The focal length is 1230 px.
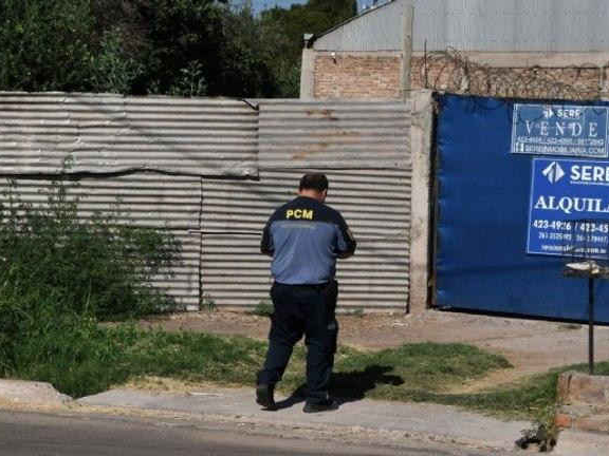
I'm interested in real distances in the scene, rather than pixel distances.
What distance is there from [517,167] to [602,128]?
902 millimetres

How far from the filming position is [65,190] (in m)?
12.4

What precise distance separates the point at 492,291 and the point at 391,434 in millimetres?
4773

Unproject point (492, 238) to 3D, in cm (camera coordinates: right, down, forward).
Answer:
(188, 10, 1235)

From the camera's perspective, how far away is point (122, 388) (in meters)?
9.10

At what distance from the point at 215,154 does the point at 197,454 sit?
5545 mm

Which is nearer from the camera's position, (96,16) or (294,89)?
(96,16)

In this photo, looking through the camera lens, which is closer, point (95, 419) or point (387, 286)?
point (95, 419)

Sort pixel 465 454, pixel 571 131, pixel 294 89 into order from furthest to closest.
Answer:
pixel 294 89 → pixel 571 131 → pixel 465 454

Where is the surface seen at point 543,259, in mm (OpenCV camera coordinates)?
(2358, 307, 12140)

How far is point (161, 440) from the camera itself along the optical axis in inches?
301

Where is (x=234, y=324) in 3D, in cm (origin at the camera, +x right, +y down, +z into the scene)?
(-69, 95, 1213)

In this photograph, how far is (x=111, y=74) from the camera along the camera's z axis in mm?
13707

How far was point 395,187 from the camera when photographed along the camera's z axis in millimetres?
12502

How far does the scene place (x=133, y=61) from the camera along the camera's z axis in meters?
15.9

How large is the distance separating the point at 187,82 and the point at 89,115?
2505mm

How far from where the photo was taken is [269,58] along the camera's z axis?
92.1ft

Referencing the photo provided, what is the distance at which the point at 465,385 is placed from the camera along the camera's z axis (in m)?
9.61

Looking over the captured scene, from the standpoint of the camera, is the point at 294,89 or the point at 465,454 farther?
the point at 294,89

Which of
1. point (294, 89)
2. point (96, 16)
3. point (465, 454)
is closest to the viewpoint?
point (465, 454)

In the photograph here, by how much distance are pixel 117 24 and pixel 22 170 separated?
677cm

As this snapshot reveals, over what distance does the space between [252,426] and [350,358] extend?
236cm

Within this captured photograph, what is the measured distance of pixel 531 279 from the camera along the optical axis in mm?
12256
